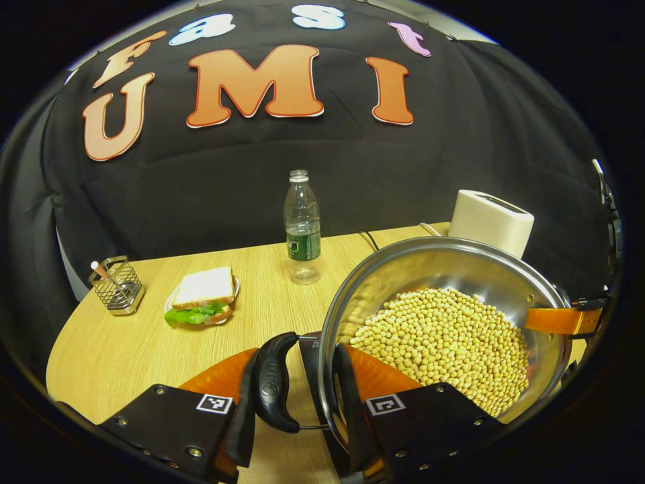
Relative to the camera, the spot at pixel (203, 267) sits at a depth of 0.318 m.
Relative to the camera, the black handle seen at (275, 383) sits at a depth of 0.088 m.
Relative to the camera, the spot at pixel (241, 302) sits at a depth of 0.250 m.
Relative to the camera, the spot at pixel (240, 257) sits at a depth of 0.356 m.
Relative to the camera, the spot at pixel (428, 148) sits at a depth of 0.467 m.
